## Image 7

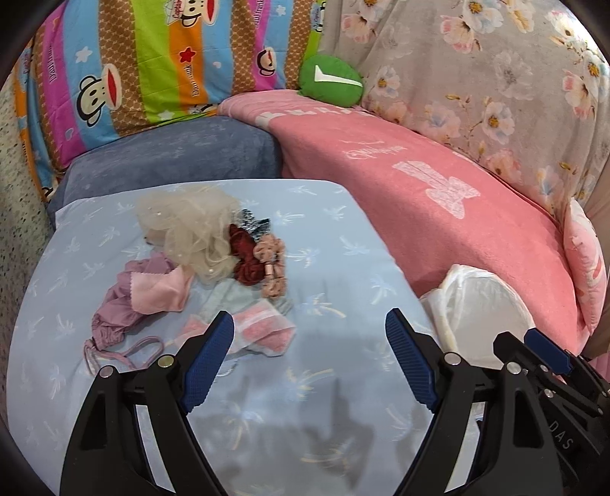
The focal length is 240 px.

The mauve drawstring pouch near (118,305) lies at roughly 0.187 metres from the camera.
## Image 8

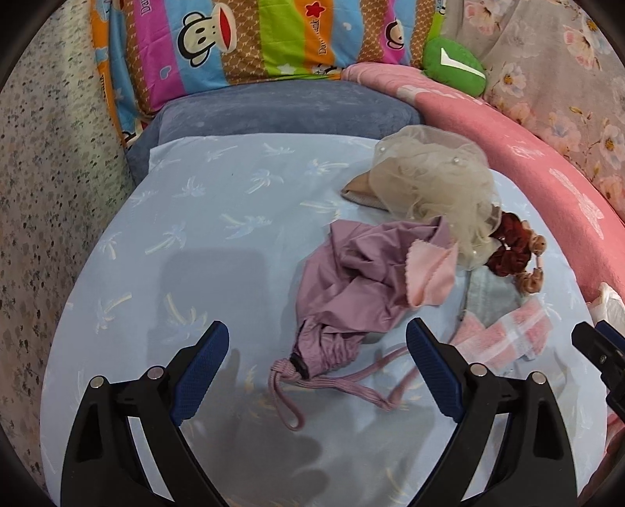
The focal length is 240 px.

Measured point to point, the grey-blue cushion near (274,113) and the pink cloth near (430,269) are 0.453 metres apart.
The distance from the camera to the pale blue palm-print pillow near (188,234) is 0.209 metres.
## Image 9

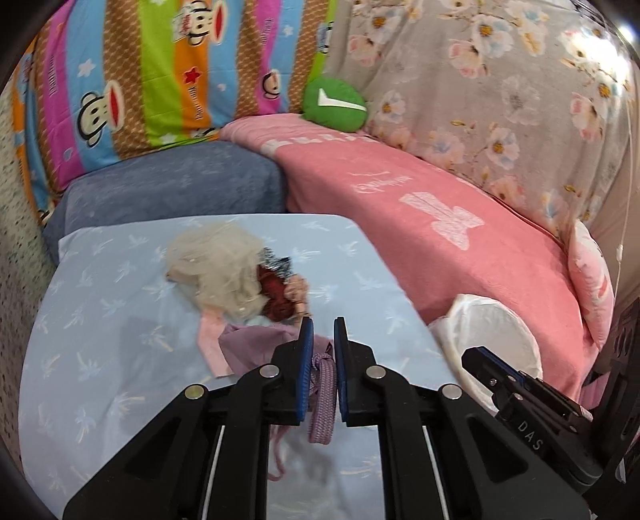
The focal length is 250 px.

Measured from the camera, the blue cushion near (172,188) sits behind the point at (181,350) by 0.291 metres.
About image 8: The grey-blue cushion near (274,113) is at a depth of 0.435 metres.
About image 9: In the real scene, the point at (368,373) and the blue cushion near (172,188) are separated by 0.665 metres, point to point.
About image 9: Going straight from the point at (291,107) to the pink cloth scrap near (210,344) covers 1.192 metres.
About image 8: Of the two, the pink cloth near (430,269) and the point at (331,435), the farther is the pink cloth near (430,269).
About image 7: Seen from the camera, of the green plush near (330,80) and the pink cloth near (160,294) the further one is the green plush.
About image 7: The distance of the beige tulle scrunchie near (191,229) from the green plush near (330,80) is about 1.143 metres.
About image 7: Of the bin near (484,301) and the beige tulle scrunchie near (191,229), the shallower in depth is the beige tulle scrunchie.
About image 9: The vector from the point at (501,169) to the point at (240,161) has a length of 1.034 metres.
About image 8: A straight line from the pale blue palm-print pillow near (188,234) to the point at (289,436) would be 0.194 metres long.
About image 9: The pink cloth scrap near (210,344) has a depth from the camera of 0.261 metres.
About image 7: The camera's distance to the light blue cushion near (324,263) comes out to 0.327 metres.
